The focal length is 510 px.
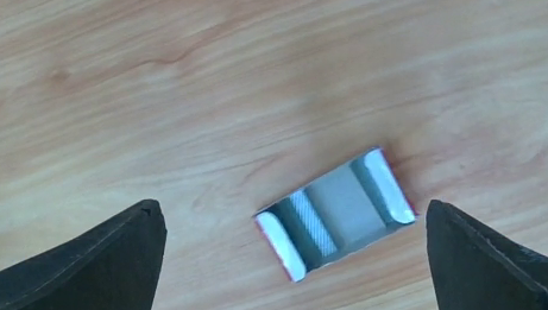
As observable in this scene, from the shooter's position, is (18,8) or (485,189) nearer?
(485,189)

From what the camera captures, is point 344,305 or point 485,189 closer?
point 485,189

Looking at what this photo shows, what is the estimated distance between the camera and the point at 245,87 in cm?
24.6

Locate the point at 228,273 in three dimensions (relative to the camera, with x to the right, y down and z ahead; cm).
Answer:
(-2.3, 6.1, 26.3)

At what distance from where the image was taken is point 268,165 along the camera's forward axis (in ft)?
0.821

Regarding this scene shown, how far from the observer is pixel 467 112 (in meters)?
0.230

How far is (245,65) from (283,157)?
47 mm

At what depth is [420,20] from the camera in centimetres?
22.8

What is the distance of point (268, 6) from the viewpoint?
0.782 feet

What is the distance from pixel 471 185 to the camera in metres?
0.235

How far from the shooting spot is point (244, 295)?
263 millimetres

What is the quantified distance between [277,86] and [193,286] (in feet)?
0.370

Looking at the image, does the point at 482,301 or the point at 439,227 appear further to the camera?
the point at 439,227

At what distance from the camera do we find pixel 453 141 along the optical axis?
0.765ft

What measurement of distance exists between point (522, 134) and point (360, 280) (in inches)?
4.07

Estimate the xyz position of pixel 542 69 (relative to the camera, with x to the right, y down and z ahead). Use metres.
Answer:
(0.120, -0.038, 0.222)

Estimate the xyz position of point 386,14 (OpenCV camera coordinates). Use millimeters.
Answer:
(52, -64, 230)

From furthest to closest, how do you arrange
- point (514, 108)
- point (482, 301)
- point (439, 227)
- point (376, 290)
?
point (376, 290), point (514, 108), point (439, 227), point (482, 301)

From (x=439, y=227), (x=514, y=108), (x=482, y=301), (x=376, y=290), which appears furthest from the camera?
(x=376, y=290)

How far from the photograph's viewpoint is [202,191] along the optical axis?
10.15 inches

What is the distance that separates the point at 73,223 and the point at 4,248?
45 millimetres

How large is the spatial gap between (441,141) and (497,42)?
0.051 m

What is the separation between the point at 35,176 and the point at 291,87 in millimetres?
144
